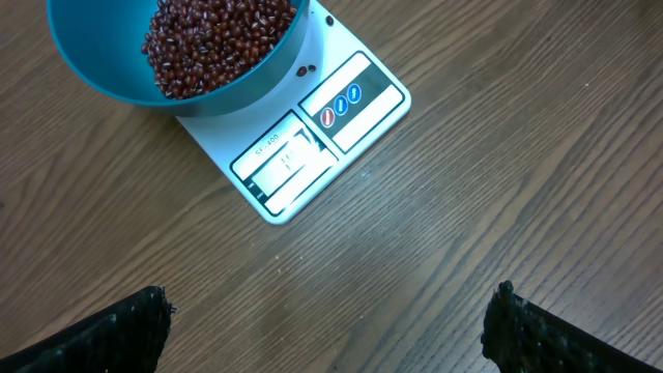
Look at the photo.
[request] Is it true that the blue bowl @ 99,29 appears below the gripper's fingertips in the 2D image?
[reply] No.
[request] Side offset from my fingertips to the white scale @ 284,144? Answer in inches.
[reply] 1.5 inches to the left.
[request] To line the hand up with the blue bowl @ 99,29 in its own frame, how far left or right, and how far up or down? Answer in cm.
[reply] 16.3 centimeters to the left / 6.9 centimeters up.
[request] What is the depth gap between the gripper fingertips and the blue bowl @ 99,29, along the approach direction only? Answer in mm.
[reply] 187 millimeters.
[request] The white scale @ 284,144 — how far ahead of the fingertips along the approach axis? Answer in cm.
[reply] 18.2 centimeters.
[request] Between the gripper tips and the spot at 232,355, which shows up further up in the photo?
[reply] The gripper tips.
